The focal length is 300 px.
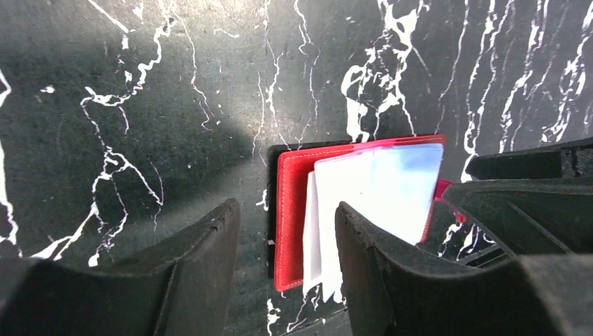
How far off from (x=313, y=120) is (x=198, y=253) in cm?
13.1

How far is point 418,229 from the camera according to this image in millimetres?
265

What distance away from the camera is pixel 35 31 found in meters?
0.122

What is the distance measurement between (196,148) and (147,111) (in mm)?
32

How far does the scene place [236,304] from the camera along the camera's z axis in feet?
0.724

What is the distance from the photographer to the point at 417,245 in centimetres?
29.9

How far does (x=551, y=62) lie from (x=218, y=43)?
1.072ft

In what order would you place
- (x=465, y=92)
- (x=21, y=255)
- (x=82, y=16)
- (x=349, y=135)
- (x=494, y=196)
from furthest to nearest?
(x=465, y=92) > (x=349, y=135) > (x=494, y=196) > (x=21, y=255) > (x=82, y=16)

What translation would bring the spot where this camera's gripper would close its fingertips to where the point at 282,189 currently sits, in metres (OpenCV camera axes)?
(-0.003, -0.006, 0.041)

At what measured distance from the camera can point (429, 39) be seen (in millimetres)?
215

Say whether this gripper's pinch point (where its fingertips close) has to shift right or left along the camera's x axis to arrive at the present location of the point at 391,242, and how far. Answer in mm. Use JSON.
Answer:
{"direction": "right", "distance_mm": 33}

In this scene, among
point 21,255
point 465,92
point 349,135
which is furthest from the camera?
point 465,92

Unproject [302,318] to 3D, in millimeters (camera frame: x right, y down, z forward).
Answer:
(10, 128, 260)

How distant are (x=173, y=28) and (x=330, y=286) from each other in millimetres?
195

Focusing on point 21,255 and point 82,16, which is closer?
point 82,16

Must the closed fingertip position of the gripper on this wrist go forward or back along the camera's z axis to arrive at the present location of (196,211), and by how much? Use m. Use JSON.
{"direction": "forward", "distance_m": 0.031}

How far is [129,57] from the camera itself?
13.9 cm

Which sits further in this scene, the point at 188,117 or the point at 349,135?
the point at 349,135

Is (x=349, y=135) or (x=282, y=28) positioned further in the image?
(x=349, y=135)

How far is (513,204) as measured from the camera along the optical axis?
0.554ft

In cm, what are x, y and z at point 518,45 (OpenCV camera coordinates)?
(20.0, -11.0, 26.2)

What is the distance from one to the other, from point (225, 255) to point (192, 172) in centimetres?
7.1

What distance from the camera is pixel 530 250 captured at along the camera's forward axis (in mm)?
169

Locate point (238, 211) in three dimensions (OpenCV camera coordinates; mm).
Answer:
(-25, 19, 144)

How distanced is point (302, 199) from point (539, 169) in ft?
0.507

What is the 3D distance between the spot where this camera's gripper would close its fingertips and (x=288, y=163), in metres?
0.043

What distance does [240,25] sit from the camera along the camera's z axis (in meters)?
0.156
